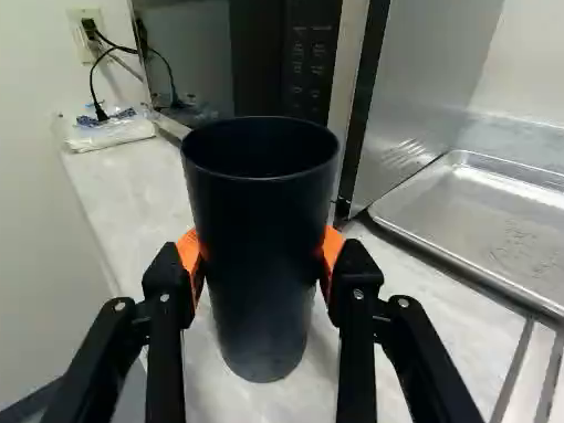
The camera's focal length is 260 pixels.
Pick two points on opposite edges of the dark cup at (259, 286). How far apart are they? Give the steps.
Real span ≈ 17.6 cm
Opposite edges: (259, 117), (259, 381)
Apparent span = 381 − 117 = 264 px
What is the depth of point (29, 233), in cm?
67.2
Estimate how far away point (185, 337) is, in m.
0.215
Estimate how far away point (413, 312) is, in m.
0.114
